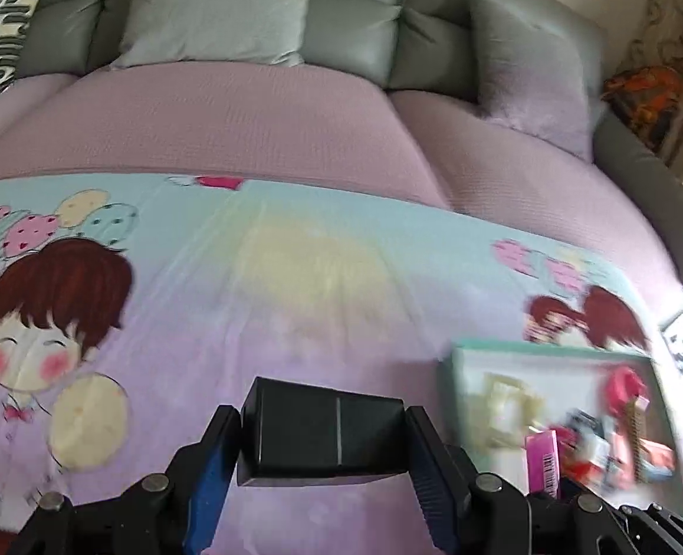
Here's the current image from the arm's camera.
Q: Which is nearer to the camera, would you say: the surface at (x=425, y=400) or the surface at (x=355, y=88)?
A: the surface at (x=425, y=400)
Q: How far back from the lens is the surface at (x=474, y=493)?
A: 6.7 cm
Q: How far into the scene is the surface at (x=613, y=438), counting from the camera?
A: 23.2 cm
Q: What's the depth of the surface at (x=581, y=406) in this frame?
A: 26.9 cm
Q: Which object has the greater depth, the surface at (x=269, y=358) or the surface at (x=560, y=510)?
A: the surface at (x=269, y=358)
